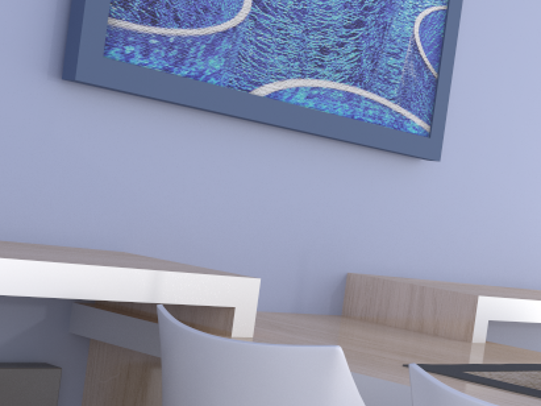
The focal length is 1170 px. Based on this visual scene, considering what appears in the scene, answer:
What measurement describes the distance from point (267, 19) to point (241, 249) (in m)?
0.58

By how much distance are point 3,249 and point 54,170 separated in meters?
0.40

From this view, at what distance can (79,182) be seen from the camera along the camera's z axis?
2652 millimetres

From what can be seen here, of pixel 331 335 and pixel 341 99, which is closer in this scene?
pixel 331 335

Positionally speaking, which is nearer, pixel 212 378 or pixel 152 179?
pixel 212 378

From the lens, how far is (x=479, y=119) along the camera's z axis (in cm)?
363

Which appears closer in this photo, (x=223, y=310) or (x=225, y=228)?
(x=223, y=310)

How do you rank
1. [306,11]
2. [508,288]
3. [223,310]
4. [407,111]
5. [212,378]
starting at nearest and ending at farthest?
[212,378] → [223,310] → [306,11] → [407,111] → [508,288]

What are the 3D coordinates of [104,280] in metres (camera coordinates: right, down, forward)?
(-0.29, 0.14, 2.15)

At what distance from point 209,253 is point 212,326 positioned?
52 cm

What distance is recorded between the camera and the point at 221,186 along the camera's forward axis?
2.93 metres

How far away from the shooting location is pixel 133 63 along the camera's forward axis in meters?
2.64

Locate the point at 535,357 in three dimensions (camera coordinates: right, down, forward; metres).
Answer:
(0.64, 0.37, 2.75)

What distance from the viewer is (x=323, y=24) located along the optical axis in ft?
9.92

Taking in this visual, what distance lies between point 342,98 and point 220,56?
430mm

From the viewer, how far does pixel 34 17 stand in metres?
2.54

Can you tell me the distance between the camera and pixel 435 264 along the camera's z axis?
354 cm

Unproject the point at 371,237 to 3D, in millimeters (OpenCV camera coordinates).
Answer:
(289, 99, 3332)

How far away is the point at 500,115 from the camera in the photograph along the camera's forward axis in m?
3.71

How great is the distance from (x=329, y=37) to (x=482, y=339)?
0.87 m

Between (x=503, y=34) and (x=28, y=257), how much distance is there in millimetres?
2046

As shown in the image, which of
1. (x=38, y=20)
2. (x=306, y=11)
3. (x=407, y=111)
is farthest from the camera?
(x=407, y=111)

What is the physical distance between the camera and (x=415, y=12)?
3267 millimetres
